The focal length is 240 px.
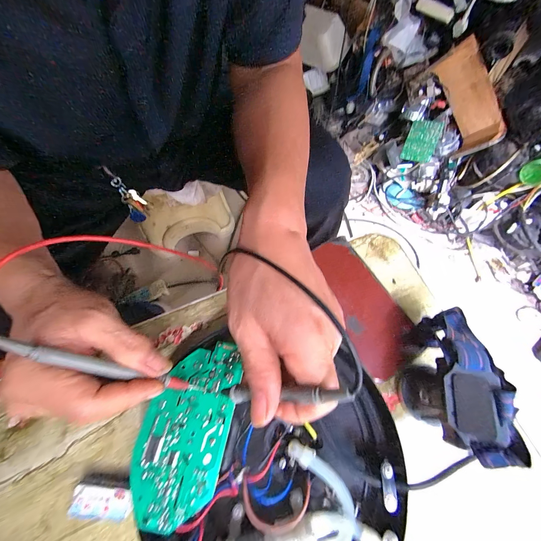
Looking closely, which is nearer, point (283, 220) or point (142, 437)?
point (283, 220)

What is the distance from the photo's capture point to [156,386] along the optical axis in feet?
0.626

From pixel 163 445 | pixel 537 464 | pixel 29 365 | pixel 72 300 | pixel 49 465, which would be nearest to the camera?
pixel 29 365

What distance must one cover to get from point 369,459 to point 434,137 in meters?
0.980

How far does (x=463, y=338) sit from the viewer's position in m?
0.222

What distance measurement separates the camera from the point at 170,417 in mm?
218

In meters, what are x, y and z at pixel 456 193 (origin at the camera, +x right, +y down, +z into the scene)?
(0.657, -0.273, 0.864)

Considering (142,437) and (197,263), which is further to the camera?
(197,263)

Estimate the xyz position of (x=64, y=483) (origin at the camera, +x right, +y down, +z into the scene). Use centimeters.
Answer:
(-19.2, 19.8, 22.8)

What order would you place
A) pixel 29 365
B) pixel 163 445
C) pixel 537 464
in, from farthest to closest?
pixel 537 464 → pixel 163 445 → pixel 29 365

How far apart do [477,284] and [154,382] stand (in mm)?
1020

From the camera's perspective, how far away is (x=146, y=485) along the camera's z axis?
19.8 cm

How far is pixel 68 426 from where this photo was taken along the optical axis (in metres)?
0.246

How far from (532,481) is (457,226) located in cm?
78.3

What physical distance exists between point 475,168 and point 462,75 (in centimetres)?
28.3

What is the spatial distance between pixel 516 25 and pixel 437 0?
8.55 inches

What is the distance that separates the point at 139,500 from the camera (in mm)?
195

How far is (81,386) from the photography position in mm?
160

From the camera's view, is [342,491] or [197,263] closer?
[342,491]

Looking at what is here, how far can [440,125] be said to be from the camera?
0.824 m

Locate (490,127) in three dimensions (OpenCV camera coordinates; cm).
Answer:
(68.7, -44.6, 76.4)

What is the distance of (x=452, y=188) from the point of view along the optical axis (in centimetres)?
87.3

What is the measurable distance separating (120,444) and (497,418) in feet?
1.092
